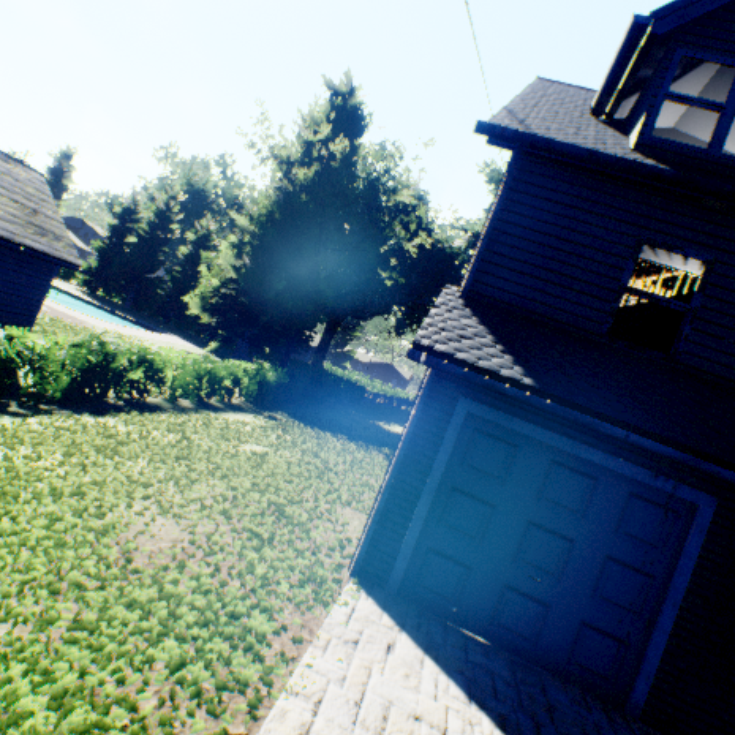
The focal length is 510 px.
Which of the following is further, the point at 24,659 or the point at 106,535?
the point at 106,535

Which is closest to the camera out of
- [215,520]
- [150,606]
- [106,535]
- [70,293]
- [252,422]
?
[150,606]

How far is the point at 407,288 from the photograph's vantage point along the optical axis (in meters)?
61.1

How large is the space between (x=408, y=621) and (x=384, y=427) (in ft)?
88.2

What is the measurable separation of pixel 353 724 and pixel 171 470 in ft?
20.6

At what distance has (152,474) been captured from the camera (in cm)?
904

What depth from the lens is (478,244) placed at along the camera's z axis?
7527mm

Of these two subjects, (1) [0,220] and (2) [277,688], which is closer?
(2) [277,688]

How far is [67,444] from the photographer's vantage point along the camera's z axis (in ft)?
30.1

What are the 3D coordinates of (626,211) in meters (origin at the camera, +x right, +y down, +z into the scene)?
(3.71, -2.27, 7.30)

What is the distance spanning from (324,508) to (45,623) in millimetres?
5679

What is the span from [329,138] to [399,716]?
121ft

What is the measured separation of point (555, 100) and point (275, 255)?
30870mm

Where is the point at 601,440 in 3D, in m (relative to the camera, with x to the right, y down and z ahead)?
(3.20, 0.97, 7.19)

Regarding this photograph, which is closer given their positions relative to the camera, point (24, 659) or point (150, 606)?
point (24, 659)

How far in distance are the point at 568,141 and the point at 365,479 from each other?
933 cm

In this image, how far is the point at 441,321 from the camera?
6909 mm

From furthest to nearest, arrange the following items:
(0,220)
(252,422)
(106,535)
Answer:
(252,422) > (0,220) > (106,535)

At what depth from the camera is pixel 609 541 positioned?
7150 millimetres

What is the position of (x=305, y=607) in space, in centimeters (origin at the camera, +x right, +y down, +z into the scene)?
(-75, 283, 619)

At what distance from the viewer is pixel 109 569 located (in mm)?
5720

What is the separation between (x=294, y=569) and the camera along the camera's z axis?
7001mm

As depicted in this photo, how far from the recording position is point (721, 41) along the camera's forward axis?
292 inches
